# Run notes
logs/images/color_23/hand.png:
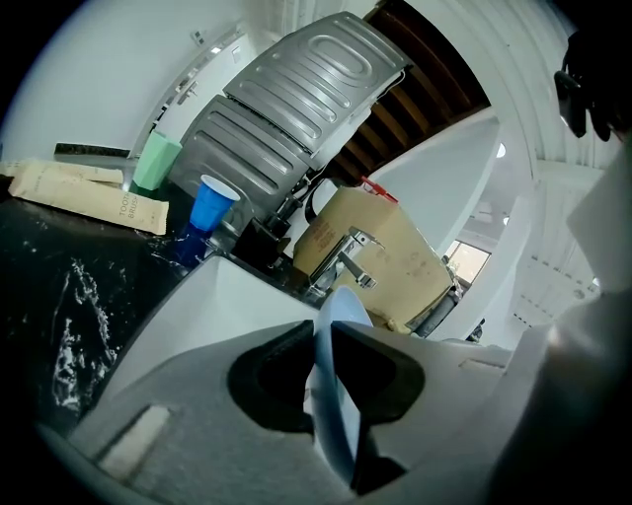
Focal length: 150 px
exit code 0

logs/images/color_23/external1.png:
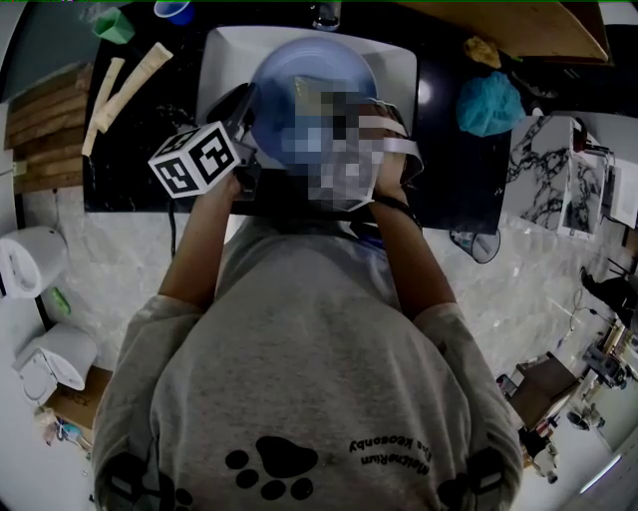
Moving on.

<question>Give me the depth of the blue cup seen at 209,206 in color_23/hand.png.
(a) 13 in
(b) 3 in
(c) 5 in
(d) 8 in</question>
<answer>(d) 8 in</answer>
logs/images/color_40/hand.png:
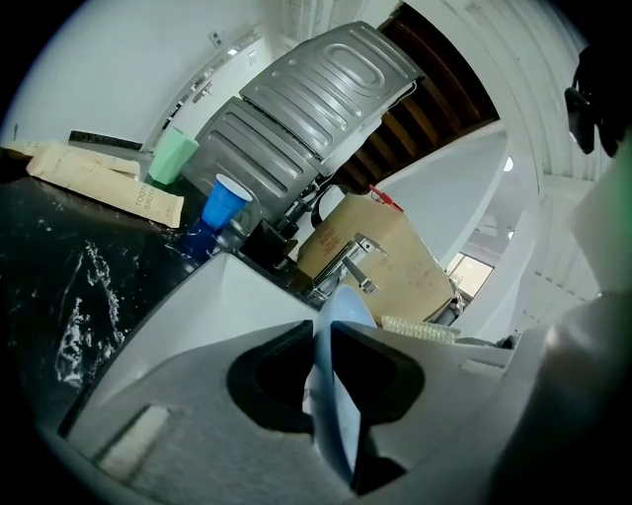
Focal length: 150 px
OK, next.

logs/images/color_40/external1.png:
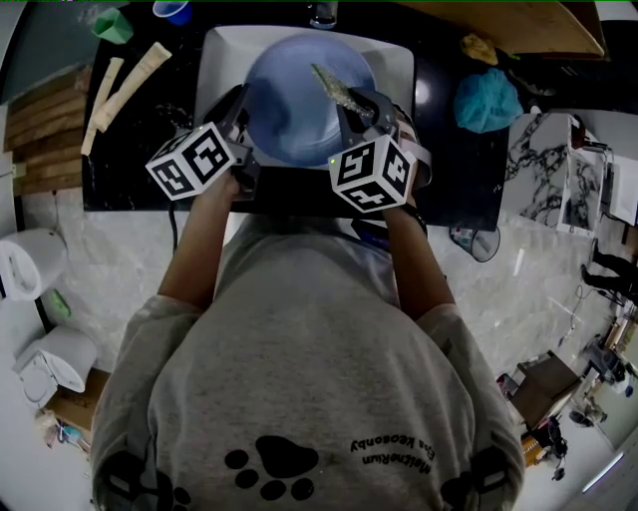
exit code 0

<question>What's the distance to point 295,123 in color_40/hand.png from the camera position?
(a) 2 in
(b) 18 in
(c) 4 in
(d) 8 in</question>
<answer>(b) 18 in</answer>
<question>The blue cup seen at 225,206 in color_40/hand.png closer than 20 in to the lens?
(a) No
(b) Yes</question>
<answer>(b) Yes</answer>
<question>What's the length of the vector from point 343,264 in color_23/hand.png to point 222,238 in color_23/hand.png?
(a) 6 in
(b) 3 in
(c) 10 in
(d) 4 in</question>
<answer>(c) 10 in</answer>
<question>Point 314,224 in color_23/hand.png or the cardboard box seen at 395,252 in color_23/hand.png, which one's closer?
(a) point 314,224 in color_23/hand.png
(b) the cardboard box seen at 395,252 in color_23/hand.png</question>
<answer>(b) the cardboard box seen at 395,252 in color_23/hand.png</answer>
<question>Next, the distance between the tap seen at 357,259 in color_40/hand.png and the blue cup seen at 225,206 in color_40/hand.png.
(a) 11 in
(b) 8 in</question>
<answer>(a) 11 in</answer>
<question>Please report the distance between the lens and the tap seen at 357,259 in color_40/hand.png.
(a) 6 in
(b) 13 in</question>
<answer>(b) 13 in</answer>
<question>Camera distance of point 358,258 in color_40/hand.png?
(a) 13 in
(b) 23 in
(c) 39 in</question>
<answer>(a) 13 in</answer>
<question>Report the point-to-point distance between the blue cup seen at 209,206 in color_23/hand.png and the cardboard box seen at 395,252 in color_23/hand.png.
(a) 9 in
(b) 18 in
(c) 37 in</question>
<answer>(b) 18 in</answer>
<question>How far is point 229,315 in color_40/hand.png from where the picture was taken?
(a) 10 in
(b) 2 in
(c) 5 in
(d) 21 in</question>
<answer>(a) 10 in</answer>
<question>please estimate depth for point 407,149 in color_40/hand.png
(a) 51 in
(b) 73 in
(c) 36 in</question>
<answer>(a) 51 in</answer>
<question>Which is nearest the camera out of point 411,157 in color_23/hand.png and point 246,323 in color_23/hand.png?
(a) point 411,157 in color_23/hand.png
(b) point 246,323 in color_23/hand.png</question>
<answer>(b) point 246,323 in color_23/hand.png</answer>
